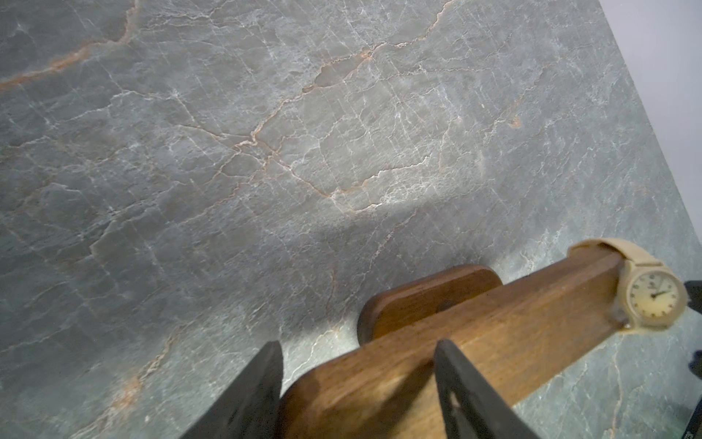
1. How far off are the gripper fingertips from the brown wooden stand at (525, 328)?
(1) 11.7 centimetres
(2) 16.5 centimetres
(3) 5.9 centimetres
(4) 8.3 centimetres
4
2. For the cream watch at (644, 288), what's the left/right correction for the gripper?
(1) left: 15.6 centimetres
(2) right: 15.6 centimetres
2
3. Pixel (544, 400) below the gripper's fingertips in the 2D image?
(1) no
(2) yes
2
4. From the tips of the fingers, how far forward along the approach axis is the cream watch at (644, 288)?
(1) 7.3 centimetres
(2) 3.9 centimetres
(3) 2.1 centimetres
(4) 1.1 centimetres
2
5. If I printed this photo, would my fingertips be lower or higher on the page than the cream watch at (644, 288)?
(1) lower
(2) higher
1
